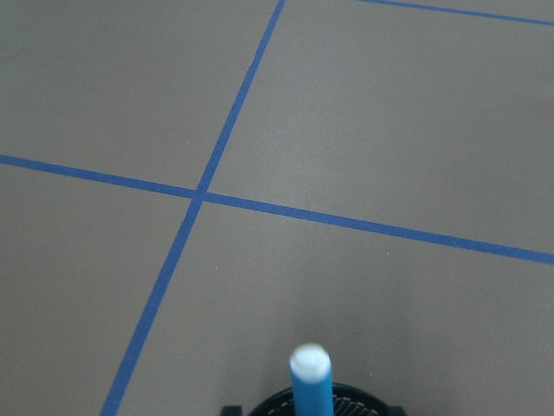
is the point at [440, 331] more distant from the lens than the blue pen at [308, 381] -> Yes
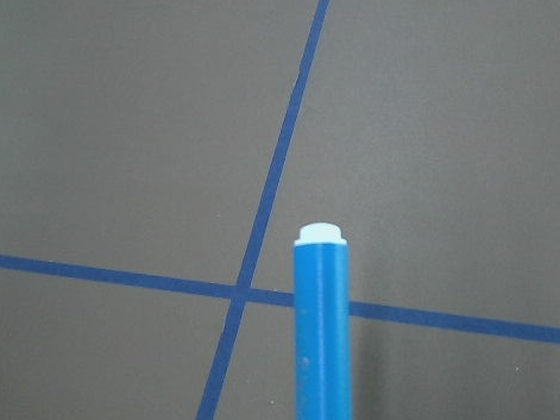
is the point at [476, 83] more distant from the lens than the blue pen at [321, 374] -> Yes
